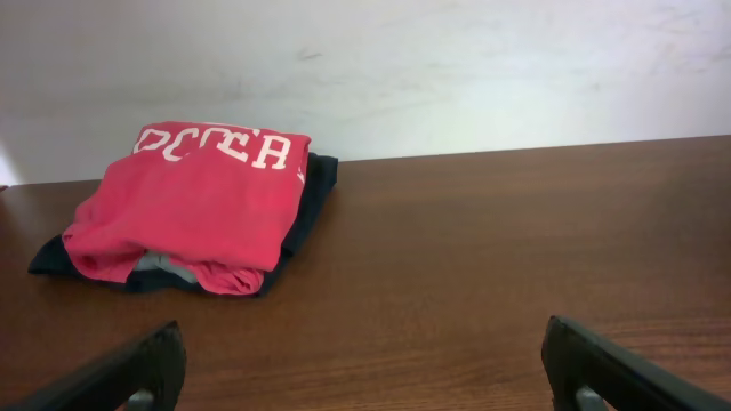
Which side border of the image, right or left, has less space between it and the dark garment @ (51,263)?
Answer:
left
For the quickest grab of the dark garment @ (51,263), should the gripper parked at the right or left edge of the picture be used?
Answer:
left
